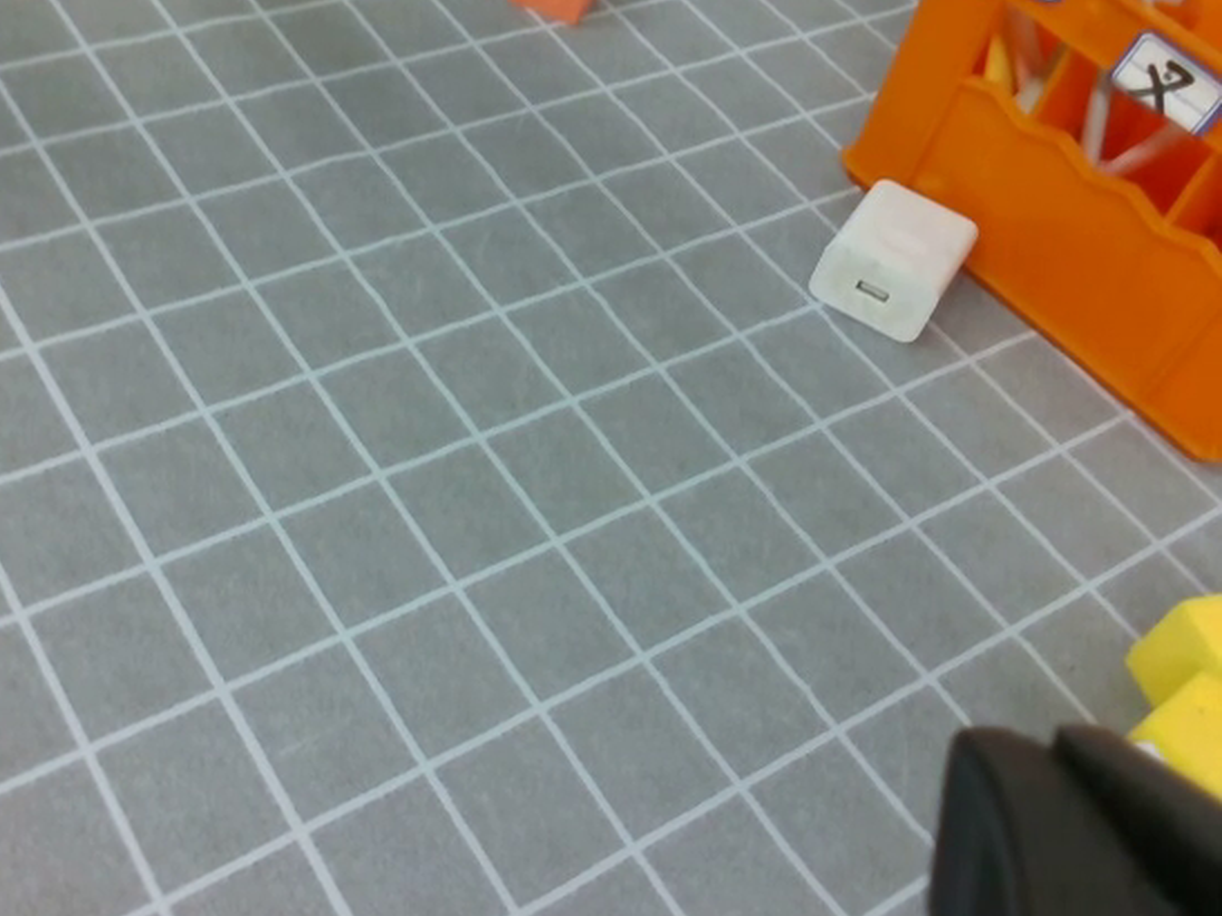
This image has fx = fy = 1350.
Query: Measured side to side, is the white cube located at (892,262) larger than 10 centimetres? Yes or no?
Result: No
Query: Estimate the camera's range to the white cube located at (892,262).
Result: About 0.525 metres
